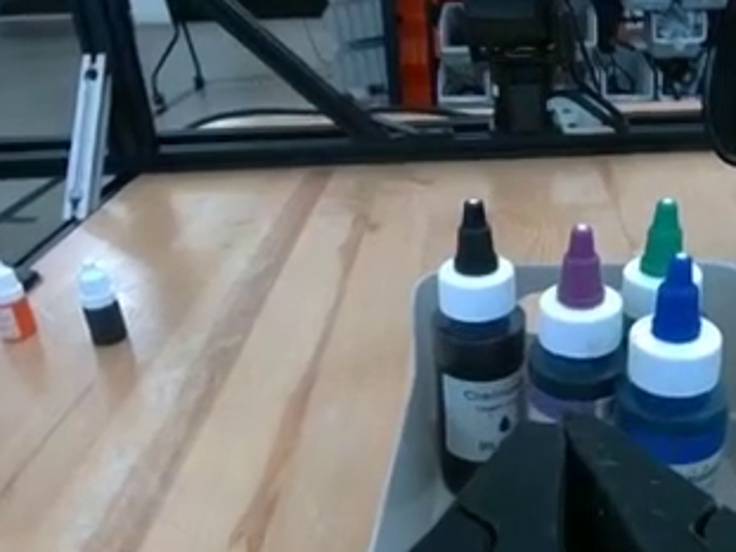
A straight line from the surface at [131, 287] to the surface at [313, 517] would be 0.267m long.
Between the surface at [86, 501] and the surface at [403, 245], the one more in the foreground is the surface at [86, 501].
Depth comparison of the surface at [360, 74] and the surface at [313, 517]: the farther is the surface at [360, 74].
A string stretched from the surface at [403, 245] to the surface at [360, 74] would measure 2.169m.
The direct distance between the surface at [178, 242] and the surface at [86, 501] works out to 0.278m.
